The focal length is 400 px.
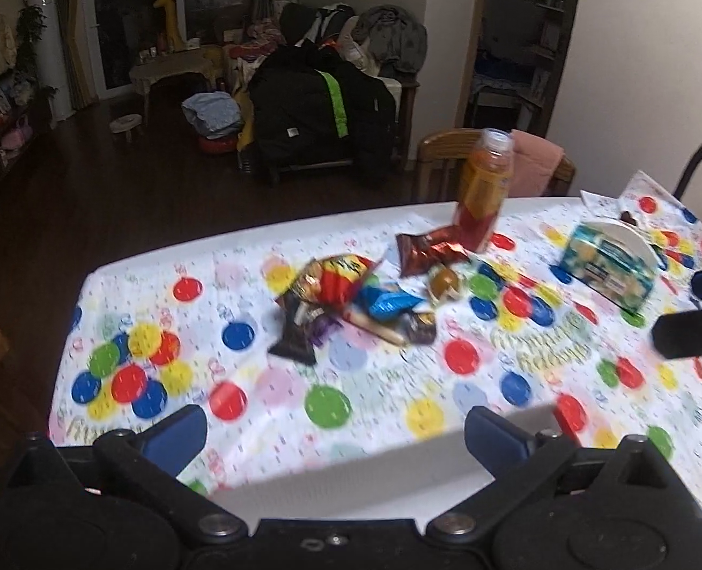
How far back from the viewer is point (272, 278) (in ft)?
1.724

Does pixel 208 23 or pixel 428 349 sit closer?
pixel 428 349

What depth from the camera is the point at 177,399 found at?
0.381 m

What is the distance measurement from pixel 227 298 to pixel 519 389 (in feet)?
1.228

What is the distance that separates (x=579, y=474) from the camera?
7.3 centimetres

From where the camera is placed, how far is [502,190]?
1.727ft

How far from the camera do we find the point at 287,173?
2203 millimetres

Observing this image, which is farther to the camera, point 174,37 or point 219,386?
point 174,37

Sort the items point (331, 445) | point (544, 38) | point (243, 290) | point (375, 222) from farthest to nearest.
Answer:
point (544, 38), point (375, 222), point (243, 290), point (331, 445)

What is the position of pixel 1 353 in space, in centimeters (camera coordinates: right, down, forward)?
(-53.2, 9.1, 42.9)

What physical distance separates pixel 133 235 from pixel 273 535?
6.657 ft

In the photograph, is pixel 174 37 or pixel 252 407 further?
pixel 174 37

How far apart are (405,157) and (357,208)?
53.6 centimetres

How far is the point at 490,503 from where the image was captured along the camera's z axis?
6.1cm

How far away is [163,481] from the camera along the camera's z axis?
68 mm

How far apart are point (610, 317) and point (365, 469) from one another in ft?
1.548

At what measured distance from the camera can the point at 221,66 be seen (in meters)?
3.117

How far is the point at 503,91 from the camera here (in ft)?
10.145

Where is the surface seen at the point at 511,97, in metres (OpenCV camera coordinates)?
(1.446, -1.704, 3.113)

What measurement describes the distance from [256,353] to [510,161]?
420mm

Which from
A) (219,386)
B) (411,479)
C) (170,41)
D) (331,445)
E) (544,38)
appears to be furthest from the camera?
(170,41)

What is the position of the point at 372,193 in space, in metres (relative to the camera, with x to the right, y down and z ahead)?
(0.115, -0.487, 2.097)

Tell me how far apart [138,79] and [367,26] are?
200.5 cm
